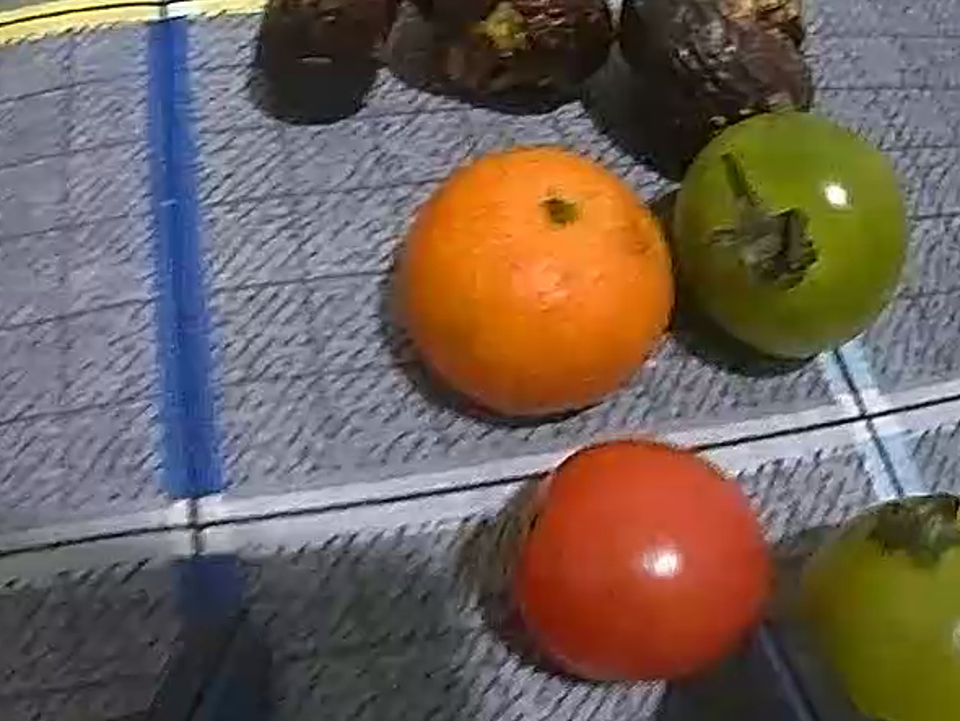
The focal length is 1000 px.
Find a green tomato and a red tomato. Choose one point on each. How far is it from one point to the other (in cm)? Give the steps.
Green tomato: at (938, 629), depth ≈ 10.4 cm
Red tomato: at (640, 560), depth ≈ 10.9 cm
Gap in the image plane ≈ 3.6 cm
Depth gap = 10.9 − 10.4 = 0.5 cm
Straight-line distance = √(gap in the image plane² + depth gap²) = √(3.6² + 0.5²) = 3.6 cm
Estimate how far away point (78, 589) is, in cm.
12.4
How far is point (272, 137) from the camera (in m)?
0.168
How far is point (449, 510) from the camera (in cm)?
13.7
